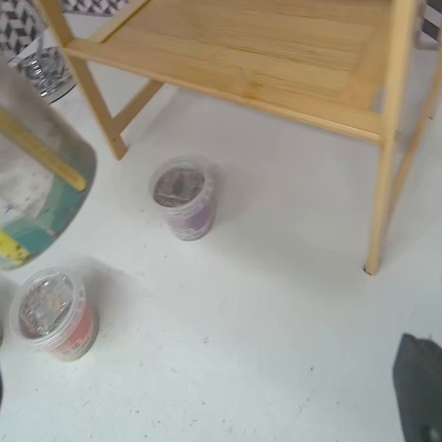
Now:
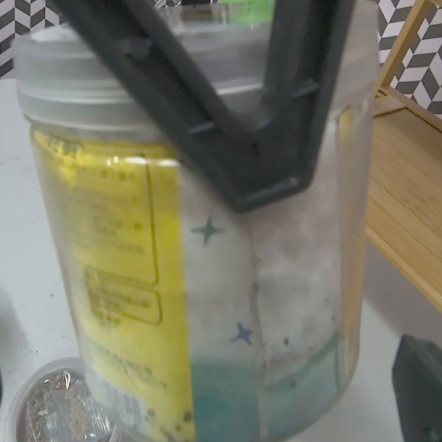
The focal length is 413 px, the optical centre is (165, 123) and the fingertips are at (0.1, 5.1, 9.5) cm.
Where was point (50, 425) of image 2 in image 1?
[39, 315]
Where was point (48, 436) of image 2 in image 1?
[40, 320]
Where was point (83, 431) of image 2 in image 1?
[59, 304]
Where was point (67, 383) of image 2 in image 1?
[44, 288]
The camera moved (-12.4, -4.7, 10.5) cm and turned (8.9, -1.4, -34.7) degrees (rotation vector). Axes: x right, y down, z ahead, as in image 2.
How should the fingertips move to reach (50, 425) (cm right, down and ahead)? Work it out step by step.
In image 1: (39, 315)
Lens distortion: small
Corrected for the turn = (39, 315) rotated by (-8.9, 1.4, 34.7) degrees = (-70, 279)
Parallax in y = 279 − 425 = -146 px
Pixels from centre = 279 − 123 = 156 px
Depth = (focal length × move down − pixels from centre × move ahead) / parallax = (413 × (-4.7) − 156 × 10.5) / (-146) = (-1941.1 − 1638) / (-146) = -3579.1 / (-146) = 24.5 cm
Right of the camera ≈ -7.0 cm
Down from the camera ≈ 16.8 cm
Offset = (right, down, depth) − fingertips = (-7.0, 16.8, 24.5) − (0.1, 5.1, 9.5) = (-7.1, 11.7, 15.0) cm
If I closed now, would that point be between the fingertips? no
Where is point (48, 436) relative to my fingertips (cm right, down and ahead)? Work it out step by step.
In image 1: (40, 320)
Lens distortion: small
Corrected for the turn = (40, 320) rotated by (-8.9, 1.4, 34.7) degrees = (-73, 284)
Parallax in y = 284 − 436 = -152 px
Pixels from centre = 284 − 123 = 161 px
Depth = (focal length × move down − pixels from centre × move ahead) / parallax = (413 × (-4.7) − 161 × 10.5) / (-152) = (-1941.1 − 1690.5) / (-152) = -3631.6 / (-152) = 23.9 cm
Right of the camera ≈ -6.9 cm
Down from the camera ≈ 16.9 cm
Offset = (right, down, depth) − fingertips = (-6.9, 16.9, 23.9) − (0.1, 5.1, 9.5) = (-7.0, 11.8, 14.4) cm
If I closed now, would that point be between the fingertips? no
